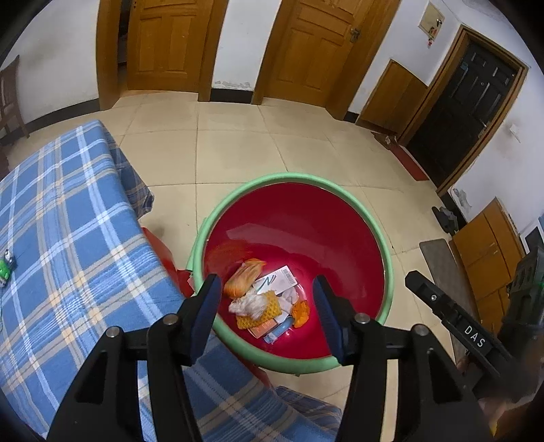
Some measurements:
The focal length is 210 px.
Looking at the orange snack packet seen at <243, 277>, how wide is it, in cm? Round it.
Roughly 4 cm.
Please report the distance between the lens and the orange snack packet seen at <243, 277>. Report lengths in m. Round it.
Maybe 0.39 m.
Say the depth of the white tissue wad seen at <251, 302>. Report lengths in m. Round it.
Roughly 0.34 m.
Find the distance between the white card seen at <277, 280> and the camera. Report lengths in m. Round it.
0.43 m from the camera.
